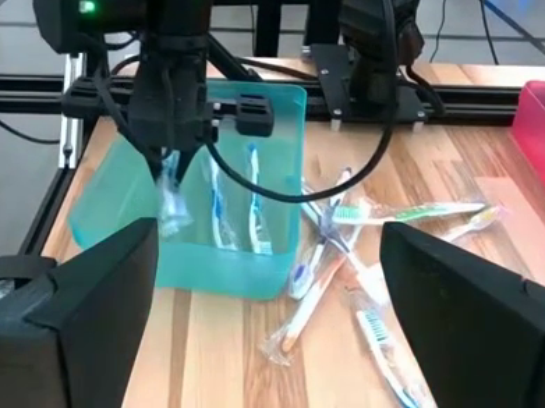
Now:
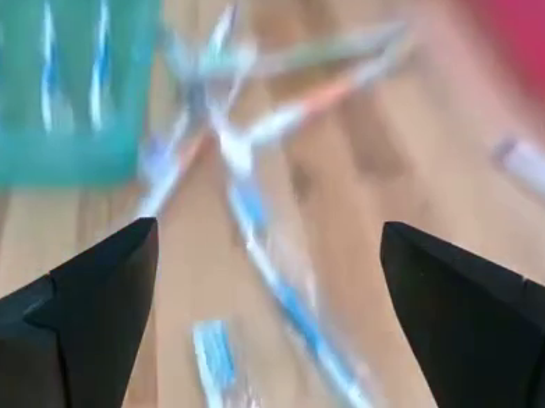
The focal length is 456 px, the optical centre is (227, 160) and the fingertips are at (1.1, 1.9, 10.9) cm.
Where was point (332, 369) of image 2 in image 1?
out of view
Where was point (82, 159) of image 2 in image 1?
[246, 273]
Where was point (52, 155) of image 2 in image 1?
[223, 266]
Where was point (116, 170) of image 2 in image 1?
[271, 286]
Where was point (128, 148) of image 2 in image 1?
[282, 270]
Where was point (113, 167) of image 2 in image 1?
[269, 284]
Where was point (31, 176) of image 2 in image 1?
[208, 282]
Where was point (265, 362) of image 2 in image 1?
out of view
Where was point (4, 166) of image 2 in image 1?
[188, 271]
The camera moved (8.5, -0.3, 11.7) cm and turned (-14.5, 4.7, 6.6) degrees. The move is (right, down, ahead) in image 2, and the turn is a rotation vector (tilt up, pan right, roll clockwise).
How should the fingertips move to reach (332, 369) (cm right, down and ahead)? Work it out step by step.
Same point in image 1: out of view, so can't triangulate
Depth ≈ 22.2 cm
Right of the camera = (x - centre x) × depth / focal length = (332 - 227) × 22.2 / 456 = 5.1 cm
Down from the camera = (y - centre y) × depth / focal length = (369 - 160) × 22.2 / 456 = 10.2 cm
From the fingertips = (right, down, depth) - fingertips = (5.1, 10.2, 22.2) - (1.1, 1.9, 10.9) = (4.0, 8.3, 11.3) cm
Between the fingers? no
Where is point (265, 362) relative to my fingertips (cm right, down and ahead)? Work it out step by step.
Same point in image 1: out of view, so can't triangulate
Depth ≈ 22.4 cm
Right of the camera = (x - centre x) × depth / focal length = (265 - 227) × 22.4 / 456 = 1.9 cm
Down from the camera = (y - centre y) × depth / focal length = (362 - 160) × 22.4 / 456 = 9.9 cm
From the fingertips = (right, down, depth) - fingertips = (1.9, 9.9, 22.4) - (1.1, 1.9, 10.9) = (0.8, 8.0, 11.5) cm
Between the fingers? no
